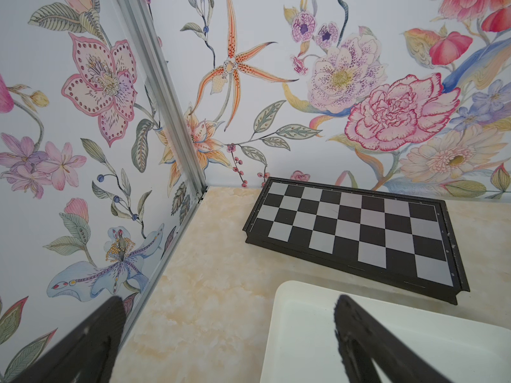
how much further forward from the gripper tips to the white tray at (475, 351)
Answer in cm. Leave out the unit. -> 8.0
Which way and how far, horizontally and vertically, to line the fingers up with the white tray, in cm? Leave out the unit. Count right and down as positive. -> [28.6, 18.7]
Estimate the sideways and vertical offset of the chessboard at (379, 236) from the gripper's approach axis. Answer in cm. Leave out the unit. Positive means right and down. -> [23.9, 13.4]
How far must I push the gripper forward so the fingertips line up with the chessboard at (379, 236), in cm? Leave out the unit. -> 21.2
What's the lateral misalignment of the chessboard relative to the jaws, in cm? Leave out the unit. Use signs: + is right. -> 23.9
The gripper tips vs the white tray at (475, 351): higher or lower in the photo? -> higher
